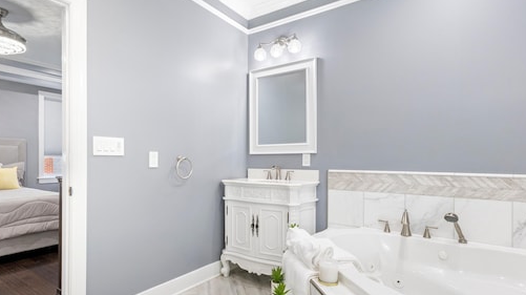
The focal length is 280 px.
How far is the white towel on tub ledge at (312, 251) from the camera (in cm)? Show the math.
Endpoints: (286, 237), (332, 258)
Physical size ≈ 28.4 cm
Apparent size = √((332 - 286)² + (258 - 237)²) = 51 px
Distance from the camera = focal length · physical size / apparent size = 280 · 28.4 / 51 = 155.9 cm
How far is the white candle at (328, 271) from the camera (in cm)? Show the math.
Endpoints: (328, 259), (328, 284)
Physical size ≈ 12.4 cm
Apparent size = 284 - 259 = 25 px
Distance from the camera = focal length · physical size / apparent size = 280 · 12.4 / 25 = 138.9 cm
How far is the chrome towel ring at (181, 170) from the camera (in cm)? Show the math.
Endpoints: (184, 156), (184, 180)
Physical size ≈ 20.0 cm
Apparent size = 180 - 156 = 24 px
Distance from the camera = focal length · physical size / apparent size = 280 · 20.0 / 24 = 233.3 cm
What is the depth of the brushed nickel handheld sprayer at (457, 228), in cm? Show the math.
Endpoints: (447, 212), (466, 243)
Physical size ≈ 24.1 cm
Apparent size = √((466 - 447)² + (243 - 212)²) = 36 px
Distance from the camera = focal length · physical size / apparent size = 280 · 24.1 / 36 = 187.4 cm
